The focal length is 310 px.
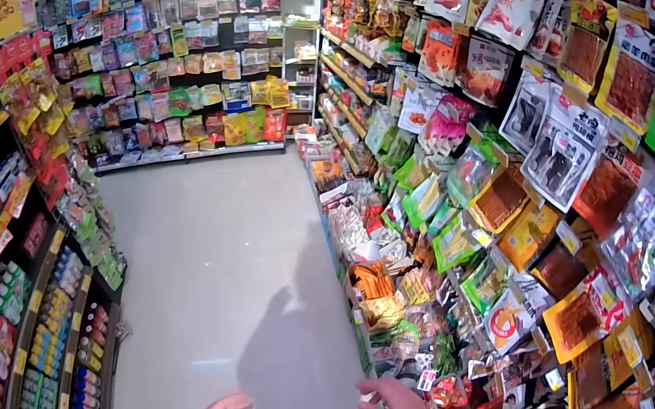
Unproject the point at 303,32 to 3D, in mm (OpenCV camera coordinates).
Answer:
(-158, -1440, 2323)

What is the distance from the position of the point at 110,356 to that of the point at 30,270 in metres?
0.704

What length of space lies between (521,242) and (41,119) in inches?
68.07

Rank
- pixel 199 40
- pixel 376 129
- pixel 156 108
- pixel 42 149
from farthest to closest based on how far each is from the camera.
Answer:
pixel 156 108 → pixel 199 40 → pixel 376 129 → pixel 42 149

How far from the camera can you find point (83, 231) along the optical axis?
1100 millimetres

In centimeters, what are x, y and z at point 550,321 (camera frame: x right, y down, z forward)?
(64.1, 30.7, 66.6)

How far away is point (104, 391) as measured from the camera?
101.8 centimetres

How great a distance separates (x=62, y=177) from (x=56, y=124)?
23.6 centimetres

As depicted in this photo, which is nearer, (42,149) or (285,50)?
(42,149)

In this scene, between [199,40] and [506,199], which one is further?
[199,40]

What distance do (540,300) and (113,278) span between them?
195.8 centimetres

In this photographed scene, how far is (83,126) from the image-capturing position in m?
1.975

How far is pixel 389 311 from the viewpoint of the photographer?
1.384 meters

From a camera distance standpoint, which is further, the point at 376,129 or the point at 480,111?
the point at 376,129

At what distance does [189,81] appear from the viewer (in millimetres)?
2203

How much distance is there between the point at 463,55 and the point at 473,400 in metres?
1.458

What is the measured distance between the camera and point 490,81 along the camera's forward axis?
3.288 ft

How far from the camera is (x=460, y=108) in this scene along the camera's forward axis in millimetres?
1182

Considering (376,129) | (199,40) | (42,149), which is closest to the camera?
(42,149)

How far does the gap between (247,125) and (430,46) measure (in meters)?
1.841

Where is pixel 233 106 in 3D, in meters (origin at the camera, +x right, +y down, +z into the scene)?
(-0.768, -0.833, 2.460)

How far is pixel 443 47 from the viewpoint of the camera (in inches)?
42.03

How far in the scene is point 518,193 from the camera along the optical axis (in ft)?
2.985
